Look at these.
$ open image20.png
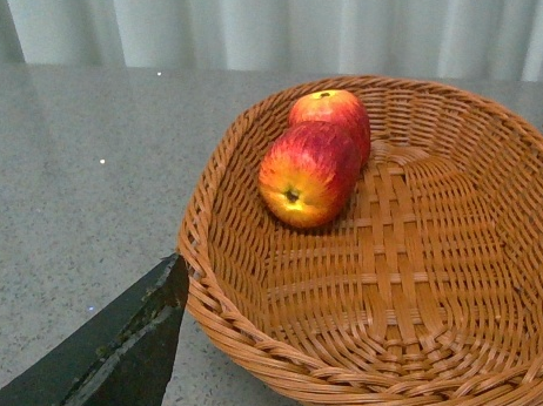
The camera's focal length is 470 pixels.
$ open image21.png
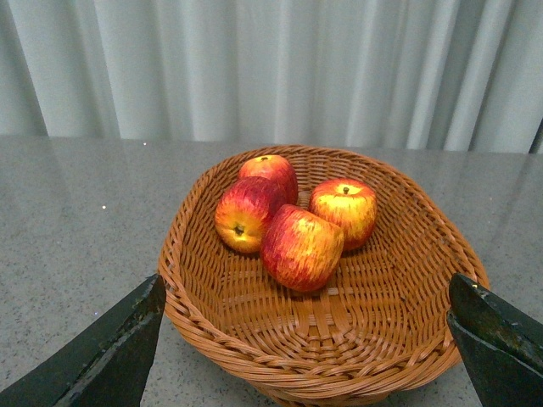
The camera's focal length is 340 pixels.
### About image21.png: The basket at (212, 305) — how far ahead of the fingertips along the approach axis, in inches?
4.4 inches.

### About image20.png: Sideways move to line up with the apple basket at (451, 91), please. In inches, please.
Right: 3.8 inches.

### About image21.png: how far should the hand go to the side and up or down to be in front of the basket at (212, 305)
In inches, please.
Left: 2.1 inches; down: 5.0 inches.

